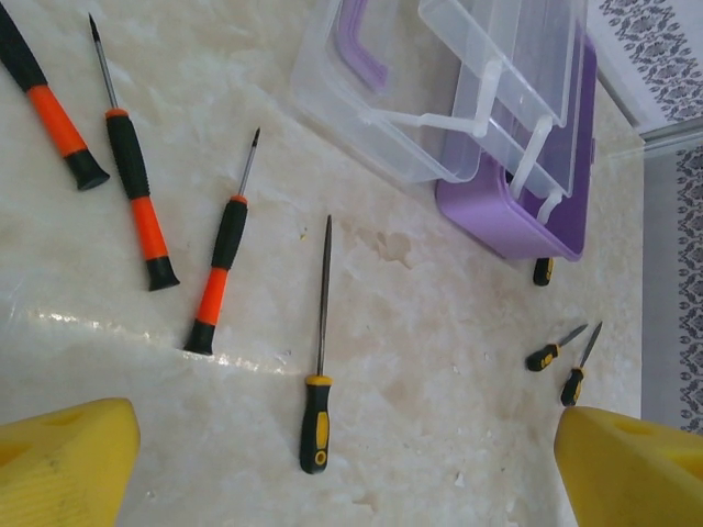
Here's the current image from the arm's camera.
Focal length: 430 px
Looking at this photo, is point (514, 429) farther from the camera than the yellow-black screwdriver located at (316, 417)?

Yes

